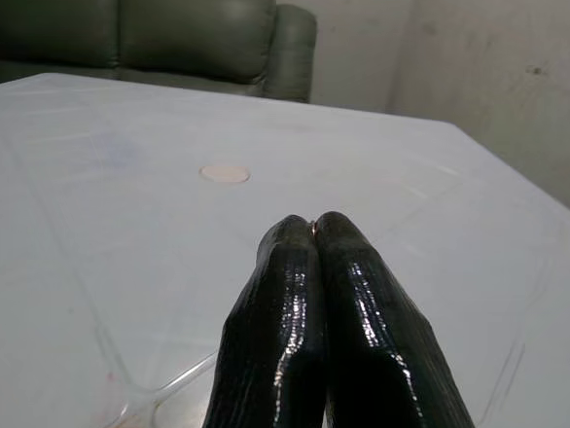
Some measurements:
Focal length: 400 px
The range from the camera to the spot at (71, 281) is 22.4 centimetres.
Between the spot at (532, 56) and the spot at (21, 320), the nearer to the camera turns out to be the spot at (21, 320).
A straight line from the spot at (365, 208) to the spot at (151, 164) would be 21.7 centimetres long.
